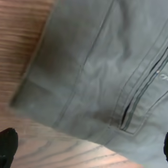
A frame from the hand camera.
What's the horizontal offset of the shorts at <139, 64> from the tool tip in this view?
About 0.046 meters right.

How far forward until the jaws are level with the shorts at <139, 64>?
Still 0.070 meters.

What vertical jog, in the end effector's frame, puts the fingertips in line with the shorts at <139, 64>?
Approximately 0.023 meters up.

